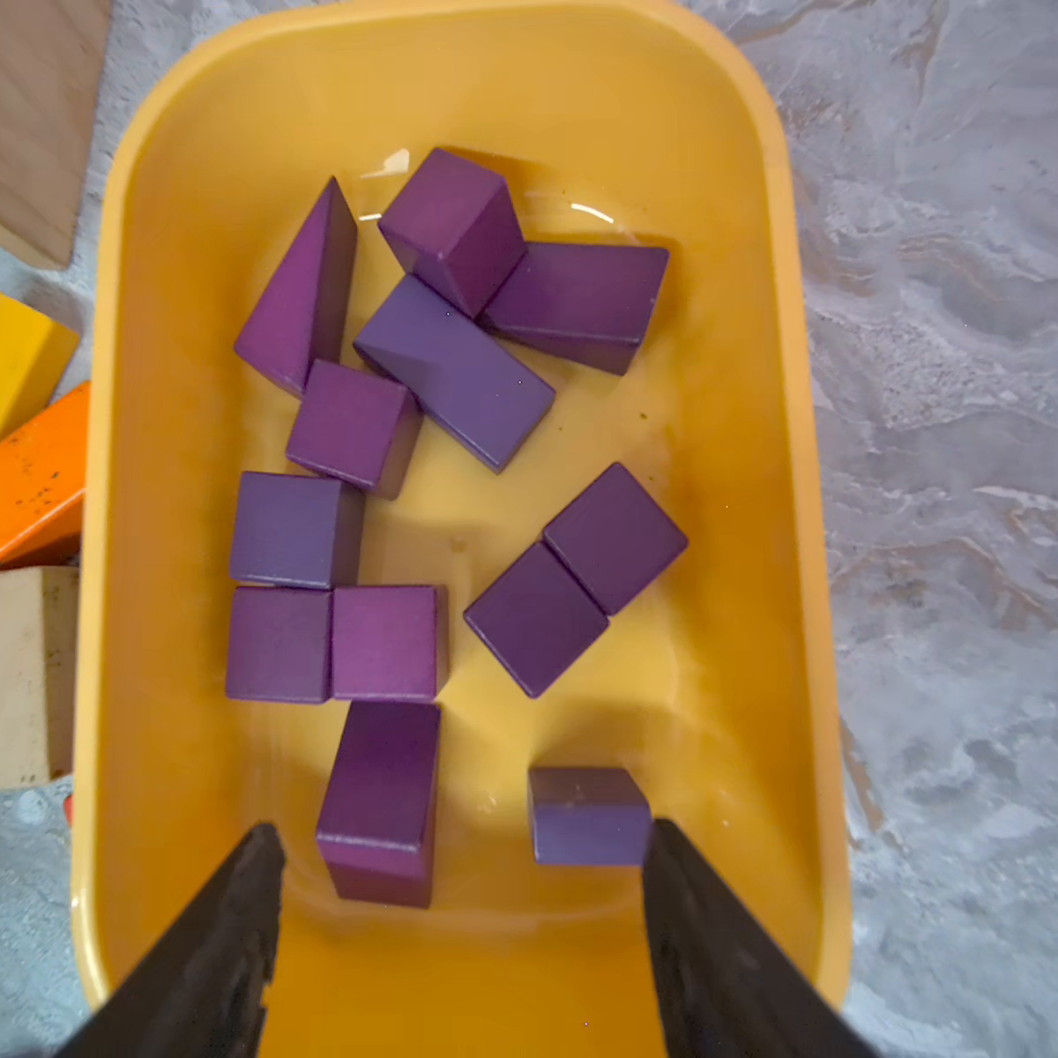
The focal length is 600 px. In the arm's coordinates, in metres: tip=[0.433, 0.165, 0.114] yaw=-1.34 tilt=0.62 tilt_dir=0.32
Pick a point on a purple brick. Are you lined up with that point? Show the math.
Purple brick: pixel (378, 802)
Spot straight below the gripper: (476, 740)
Gap right in the image ≈ -0.026 m
Gap up in the image ≈ -0.011 m
Image right, in the arm's axes = (cos(yaw), sin(yaw)) = (cos(-1.34), sin(-1.34)) = (0.229, -0.973)
Image up, in the arm's axes = (-sin(yaw), cos(yaw)) = (0.973, 0.229)
Move = gap right * image right + gap up * image up = -0.026 * (0.229, -0.973) + (-0.011) * (0.973, 0.229) = (-0.017, 0.023) m
New position = tip + move = (0.433, 0.165) + (-0.017, 0.023) = (0.416, 0.188) m
Distance to move = sqrt((-0.017)^2 + 0.023^2) = 0.029 m
Lined up (within 0.02 m)? 0.029 >= 0.02, so no
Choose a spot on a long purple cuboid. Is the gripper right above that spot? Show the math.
Long purple cuboid: pixel (420, 343)
Spot straight below the gripper: (476, 740)
Gap right in the image ≈ -0.016 m
Gap up in the image ≈ 0.115 m
Image right, in the arm's axes = (cos(yaw), sin(yaw)) = (cos(-1.34), sin(-1.34)) = (0.229, -0.973)
Image up, in the arm's axes = (-sin(yaw), cos(yaw)) = (0.973, 0.229)
Move = gap right * image right + gap up * image up = -0.016 * (0.229, -0.973) + 0.115 * (0.973, 0.229) = (0.108, 0.042) m
New position = tip + move = (0.433, 0.165) + (0.108, 0.042) = (0.541, 0.207) m
Distance to move = sqrt(0.108^2 + 0.042^2) = 0.116 m
Lined up (within 0.02 m)? 0.116 >= 0.02, so no
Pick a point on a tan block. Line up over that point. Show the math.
Tan block: pixel (14, 611)
Spot straight below the gripper: (476, 740)
Gap right in the image ≈ -0.136 m
Gap up in the image ≈ 0.037 m
Image right, in the arm's axes = (cos(yaw), sin(yaw)) = (cos(-1.34), sin(-1.34)) = (0.229, -0.973)
Image up, in the arm's axes = (-sin(yaw), cos(yaw)) = (0.973, 0.229)
Move = gap right * image right + gap up * image up = -0.136 * (0.229, -0.973) + 0.037 * (0.973, 0.229) = (0.005, 0.141) m
New position = tip + move = (0.433, 0.165) + (0.005, 0.141) = (0.438, 0.306) m
Distance to move = sqrt(0.005^2 + 0.141^2) = 0.141 m
Lined up already (within 0.02 m)? 0.141 >= 0.02, so no
